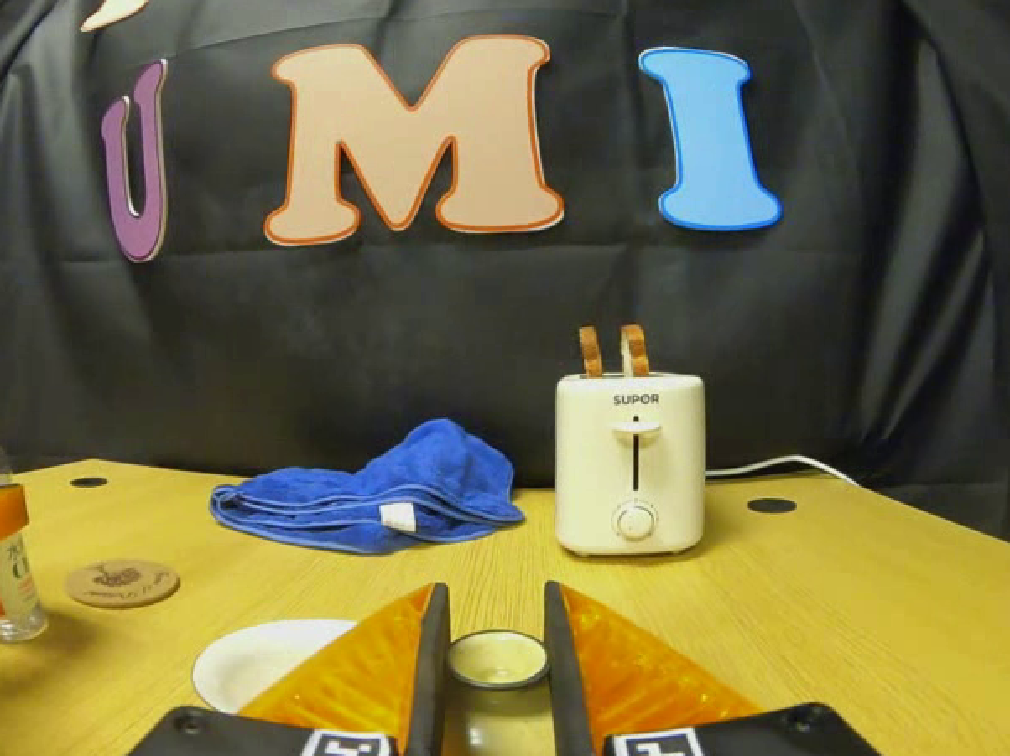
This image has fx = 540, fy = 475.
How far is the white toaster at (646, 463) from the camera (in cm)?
47.8
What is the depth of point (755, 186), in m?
0.632
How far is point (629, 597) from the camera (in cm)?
36.1
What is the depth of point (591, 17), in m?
0.644
